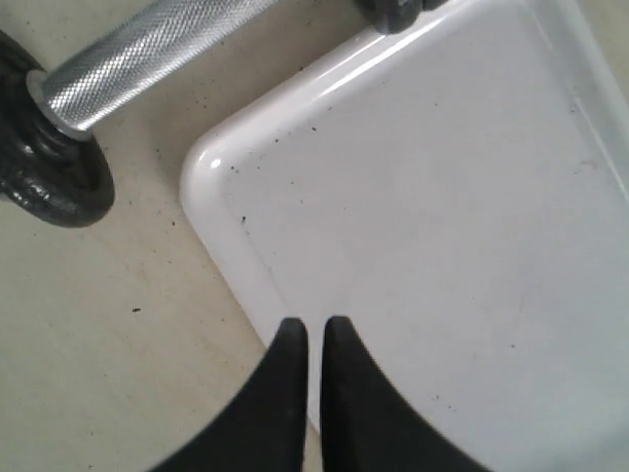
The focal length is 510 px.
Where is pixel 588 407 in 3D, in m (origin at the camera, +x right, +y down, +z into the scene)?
(0.138, 0.086, 0.258)

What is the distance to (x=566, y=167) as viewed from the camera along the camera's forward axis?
0.237m

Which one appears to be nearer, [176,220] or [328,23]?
[328,23]

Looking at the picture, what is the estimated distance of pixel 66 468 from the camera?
0.300m

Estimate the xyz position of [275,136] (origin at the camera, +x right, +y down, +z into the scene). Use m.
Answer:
(-0.019, -0.050, 0.250)

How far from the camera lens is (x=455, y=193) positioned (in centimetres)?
24.5

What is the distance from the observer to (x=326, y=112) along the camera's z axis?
245 mm

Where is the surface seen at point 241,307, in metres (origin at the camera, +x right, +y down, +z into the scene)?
(-0.039, 0.038, 0.271)

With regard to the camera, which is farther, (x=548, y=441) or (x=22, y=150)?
(x=548, y=441)

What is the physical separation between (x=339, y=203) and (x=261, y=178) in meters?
0.041

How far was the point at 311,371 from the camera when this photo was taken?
0.096m

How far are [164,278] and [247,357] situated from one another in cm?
6.1

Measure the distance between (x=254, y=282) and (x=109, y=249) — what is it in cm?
8.0

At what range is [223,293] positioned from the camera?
27.1 centimetres

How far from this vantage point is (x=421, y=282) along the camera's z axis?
0.256 metres

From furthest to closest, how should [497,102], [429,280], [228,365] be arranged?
[228,365] > [429,280] > [497,102]

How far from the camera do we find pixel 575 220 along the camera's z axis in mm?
241

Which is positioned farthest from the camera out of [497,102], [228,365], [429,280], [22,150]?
[228,365]

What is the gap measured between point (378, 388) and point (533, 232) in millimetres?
187

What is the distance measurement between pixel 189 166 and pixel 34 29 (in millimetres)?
104

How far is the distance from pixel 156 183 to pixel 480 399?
0.201 metres

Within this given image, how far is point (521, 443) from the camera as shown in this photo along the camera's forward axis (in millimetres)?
266

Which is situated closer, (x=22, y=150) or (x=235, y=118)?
(x=22, y=150)
